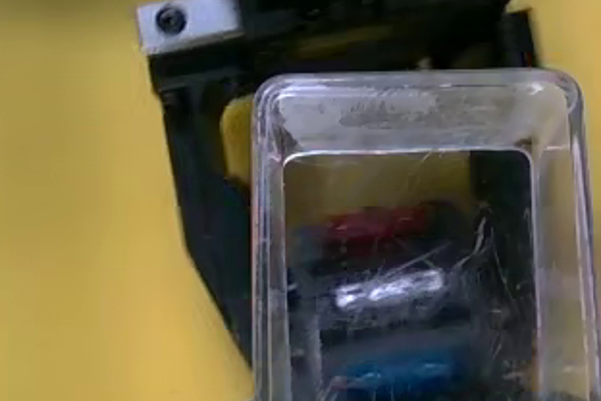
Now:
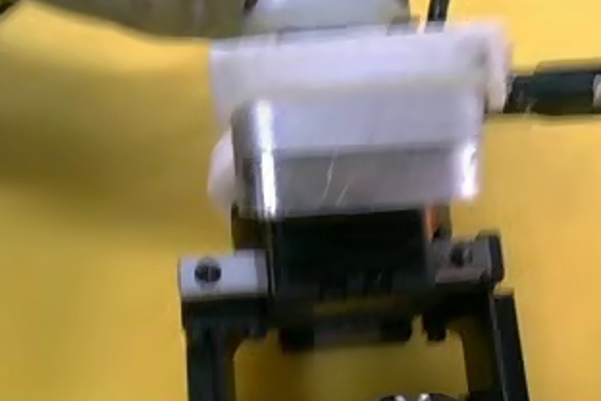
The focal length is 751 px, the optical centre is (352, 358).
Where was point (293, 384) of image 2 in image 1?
hidden
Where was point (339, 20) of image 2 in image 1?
out of view
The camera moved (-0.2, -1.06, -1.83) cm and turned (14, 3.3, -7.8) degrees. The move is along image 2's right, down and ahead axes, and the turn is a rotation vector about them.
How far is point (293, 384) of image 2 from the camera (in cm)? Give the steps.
Match in image 1: hidden, so can't triangulate
Depth by eye ≈ 20.4 cm
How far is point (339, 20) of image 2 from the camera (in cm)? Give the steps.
Match in image 1: out of view, so can't triangulate
Depth by eye ≈ 17.5 cm
